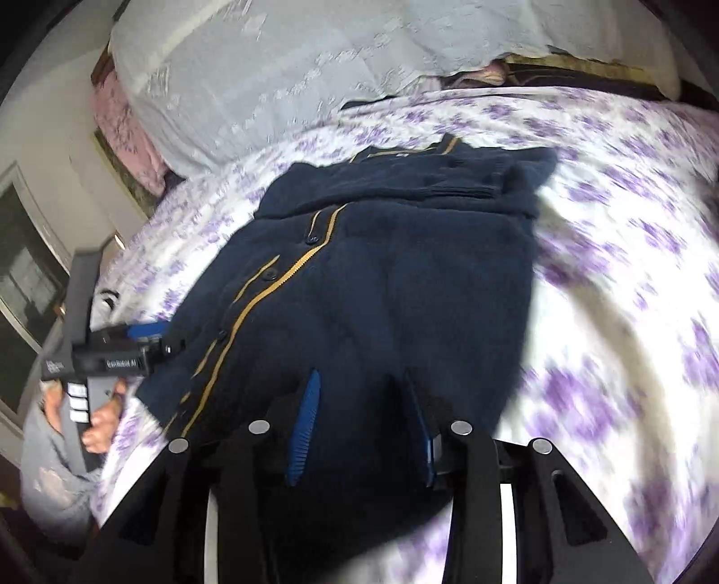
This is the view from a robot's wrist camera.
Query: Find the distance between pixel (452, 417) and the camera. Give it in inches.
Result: 3.3in
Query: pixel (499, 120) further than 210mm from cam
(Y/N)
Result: Y
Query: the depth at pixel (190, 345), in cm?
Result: 20.8cm
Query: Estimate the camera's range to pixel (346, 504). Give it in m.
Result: 0.097m
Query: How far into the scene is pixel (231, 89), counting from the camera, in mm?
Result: 611mm
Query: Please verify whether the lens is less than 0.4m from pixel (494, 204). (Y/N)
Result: Y
